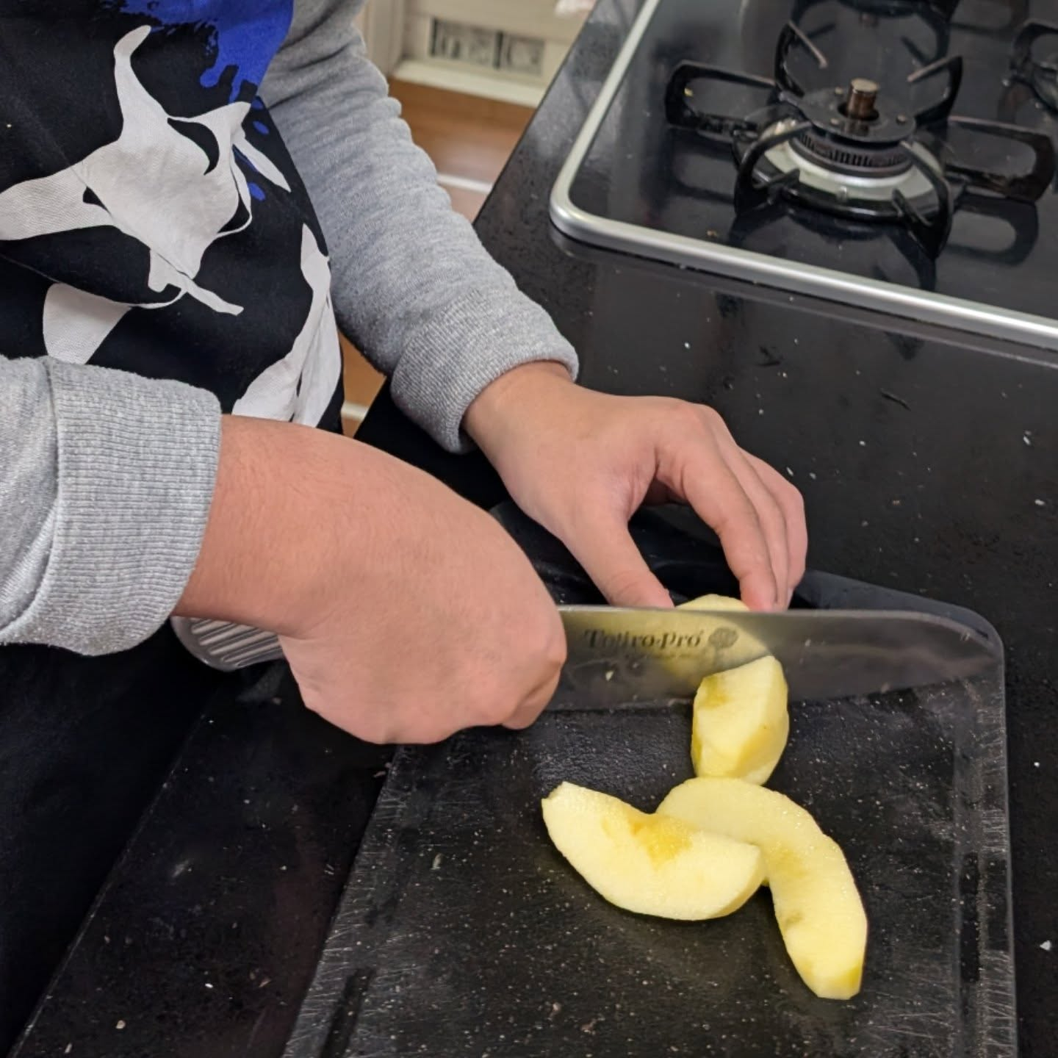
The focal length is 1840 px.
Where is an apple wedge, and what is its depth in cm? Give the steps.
Pixel: (649, 857)
Edge pixels: (544, 817), (751, 895)
Size in pixels = sqrt((751 - 544)^2 + (895 - 817)^2) = 221 px
Physical size: about 7.5 cm
Distance = focal length * physical size / size in pixels = 1840 * 7.5 / 221 = 62.4 cm
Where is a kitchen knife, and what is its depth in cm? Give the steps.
Pixel: (706, 651)
Edge pixels: (185, 644), (998, 651)
Size in pixels = sqrt((998 - 185)^2 + (651 - 644)^2) = 813 px
Physical size: about 30.0 cm
Distance = focal length * physical size / size in pixels = 1840 * 30.0 / 813 = 67.9 cm
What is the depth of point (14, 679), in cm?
63.1
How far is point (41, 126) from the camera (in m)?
0.608
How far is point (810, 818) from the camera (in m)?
0.643
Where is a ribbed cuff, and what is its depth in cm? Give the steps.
Pixel: (471, 360)
Edge pixels: (401, 408), (543, 311)
Size in pixels = sqrt((543 - 401)^2 + (408 - 311)^2) = 172 px
Physical size: about 7.0 cm
Distance = focal length * physical size / size in pixels = 1840 * 7.0 / 172 = 74.9 cm
